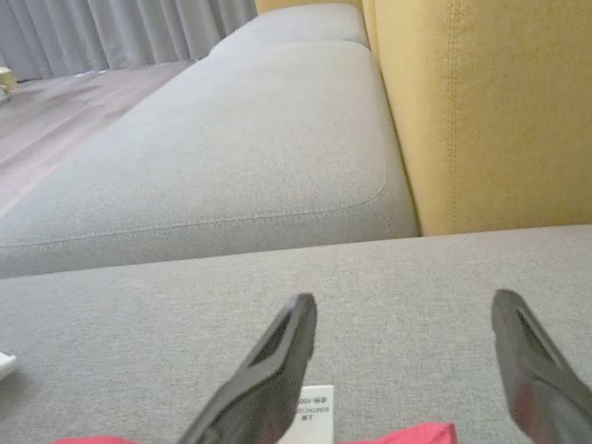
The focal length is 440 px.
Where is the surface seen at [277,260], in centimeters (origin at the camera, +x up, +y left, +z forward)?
(-3.4, 1.5, 39.8)

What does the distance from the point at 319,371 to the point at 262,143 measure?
0.470m

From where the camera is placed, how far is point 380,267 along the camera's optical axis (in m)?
0.345

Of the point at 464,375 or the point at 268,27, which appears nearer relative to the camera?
the point at 464,375

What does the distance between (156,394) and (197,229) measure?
1.018ft

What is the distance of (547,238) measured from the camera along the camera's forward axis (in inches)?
13.65

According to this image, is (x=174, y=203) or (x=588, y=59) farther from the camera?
(x=174, y=203)

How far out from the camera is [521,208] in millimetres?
439

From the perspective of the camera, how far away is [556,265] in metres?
0.303

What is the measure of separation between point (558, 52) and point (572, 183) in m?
0.135

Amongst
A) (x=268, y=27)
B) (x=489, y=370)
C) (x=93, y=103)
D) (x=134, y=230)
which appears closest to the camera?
(x=489, y=370)

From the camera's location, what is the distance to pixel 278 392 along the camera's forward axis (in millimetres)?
81

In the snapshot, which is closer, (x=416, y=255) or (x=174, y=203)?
(x=416, y=255)

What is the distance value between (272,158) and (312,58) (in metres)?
0.640

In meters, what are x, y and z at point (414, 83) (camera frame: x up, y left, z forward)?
(0.163, -0.138, 0.514)

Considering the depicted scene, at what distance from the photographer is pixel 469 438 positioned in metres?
0.193

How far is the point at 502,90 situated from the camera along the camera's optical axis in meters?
0.389

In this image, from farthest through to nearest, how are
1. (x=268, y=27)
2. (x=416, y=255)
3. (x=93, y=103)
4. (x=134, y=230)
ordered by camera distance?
(x=93, y=103) → (x=268, y=27) → (x=134, y=230) → (x=416, y=255)

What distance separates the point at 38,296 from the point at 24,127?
2559mm

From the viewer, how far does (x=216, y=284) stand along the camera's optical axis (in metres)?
0.368

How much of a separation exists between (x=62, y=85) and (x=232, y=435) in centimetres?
387.8

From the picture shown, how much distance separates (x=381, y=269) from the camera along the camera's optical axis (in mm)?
339

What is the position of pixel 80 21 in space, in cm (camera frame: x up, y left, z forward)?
(141.5, 150.0, 365.2)
